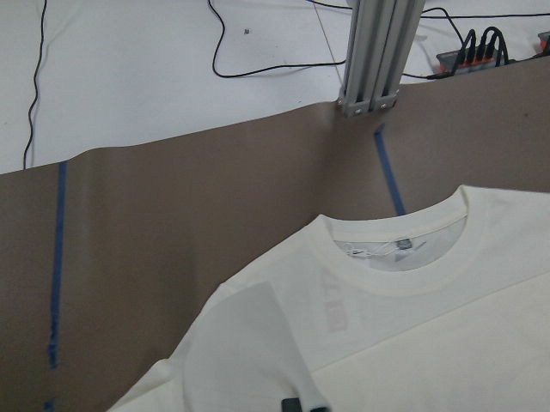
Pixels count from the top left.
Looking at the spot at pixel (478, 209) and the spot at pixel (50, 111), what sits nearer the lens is the spot at pixel (478, 209).
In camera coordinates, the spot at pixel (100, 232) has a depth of 474 mm.
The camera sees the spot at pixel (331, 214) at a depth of 462 mm.
